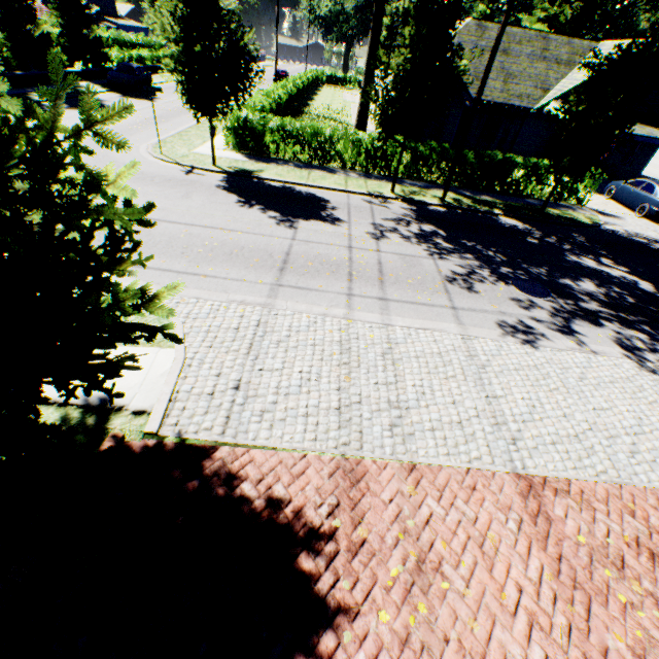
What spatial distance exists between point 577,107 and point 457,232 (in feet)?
23.0

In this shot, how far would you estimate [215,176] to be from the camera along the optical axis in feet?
45.4

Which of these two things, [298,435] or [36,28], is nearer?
[298,435]

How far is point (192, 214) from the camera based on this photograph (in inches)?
419

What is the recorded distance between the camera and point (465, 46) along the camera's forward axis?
23.7 metres

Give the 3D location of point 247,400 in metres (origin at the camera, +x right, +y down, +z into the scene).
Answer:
(-1.36, 1.17, 5.46)

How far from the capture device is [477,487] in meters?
4.82

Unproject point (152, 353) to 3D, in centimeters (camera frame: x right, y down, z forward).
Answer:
(-314, 43, 586)

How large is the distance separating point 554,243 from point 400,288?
859 cm

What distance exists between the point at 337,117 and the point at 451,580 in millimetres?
35350

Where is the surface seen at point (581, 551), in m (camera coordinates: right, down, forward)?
(3.23, 2.84, 4.22)

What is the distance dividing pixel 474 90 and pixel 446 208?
1493 cm

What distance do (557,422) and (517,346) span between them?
6.77 feet

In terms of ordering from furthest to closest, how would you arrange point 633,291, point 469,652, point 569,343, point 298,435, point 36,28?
point 36,28
point 633,291
point 569,343
point 298,435
point 469,652

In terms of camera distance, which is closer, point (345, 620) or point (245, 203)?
point (345, 620)

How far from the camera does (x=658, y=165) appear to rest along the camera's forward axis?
2934cm

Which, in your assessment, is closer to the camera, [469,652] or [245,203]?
[469,652]

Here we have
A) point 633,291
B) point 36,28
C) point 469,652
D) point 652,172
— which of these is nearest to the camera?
point 469,652

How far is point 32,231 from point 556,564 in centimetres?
612

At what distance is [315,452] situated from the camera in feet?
16.4

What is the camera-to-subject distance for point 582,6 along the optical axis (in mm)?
43031

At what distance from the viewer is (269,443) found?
4.95 m

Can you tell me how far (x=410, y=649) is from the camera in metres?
3.18
